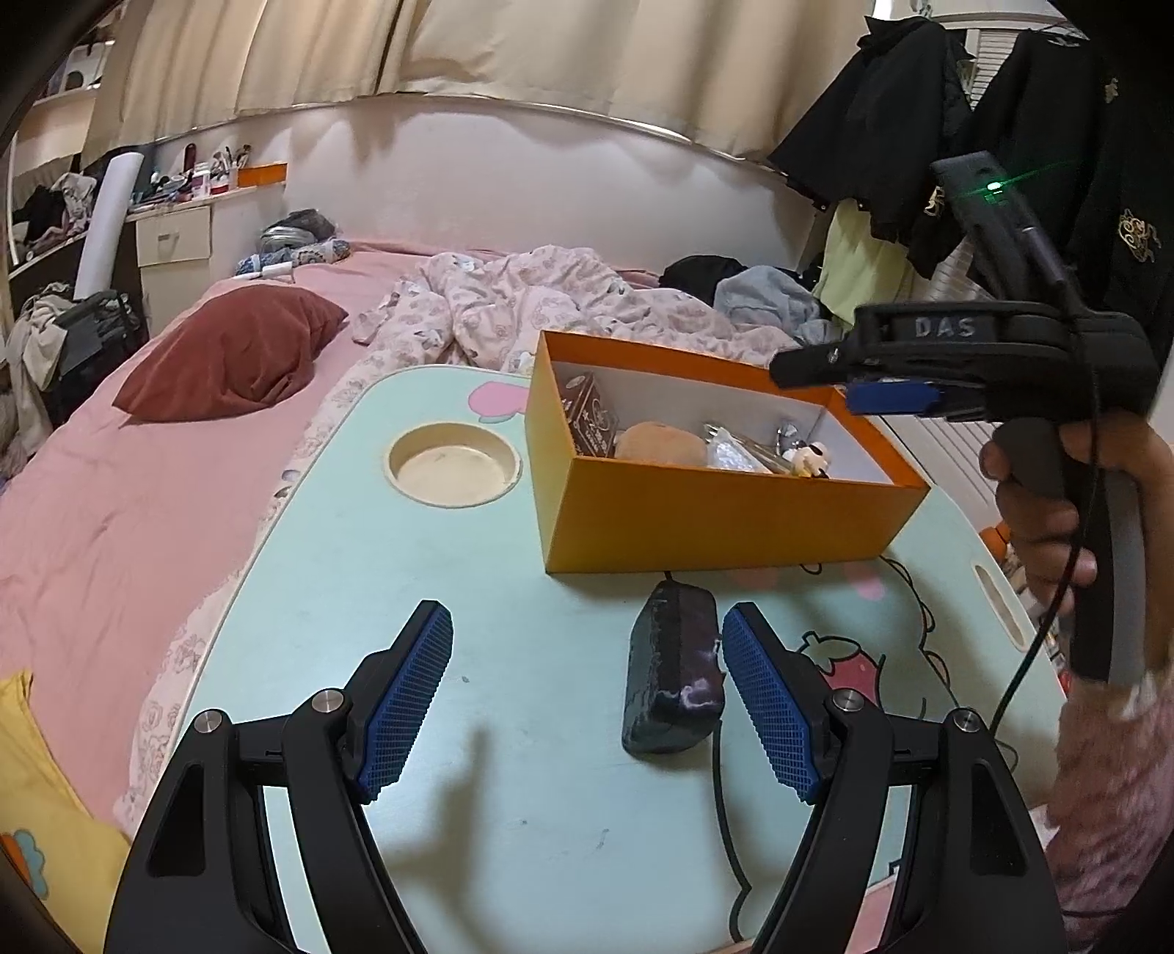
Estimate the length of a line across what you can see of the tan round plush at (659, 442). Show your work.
Actual size ≈ 5.5 cm
Endpoints: (617, 439), (706, 446)
Apparent size = √((706 - 617)² + (446 - 439)²) = 89 px
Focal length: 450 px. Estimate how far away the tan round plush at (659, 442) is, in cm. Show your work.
Depth = focal length × actual size / apparent size = 450 × 5.5 / 89 = 27.8 cm
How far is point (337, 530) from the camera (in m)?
0.192
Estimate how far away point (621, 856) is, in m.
0.114
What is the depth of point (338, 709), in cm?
6.7
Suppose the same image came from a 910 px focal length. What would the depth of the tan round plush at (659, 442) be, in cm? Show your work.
Depth = focal length × actual size / apparent size = 910 × 5.5 / 89 = 56.2 cm
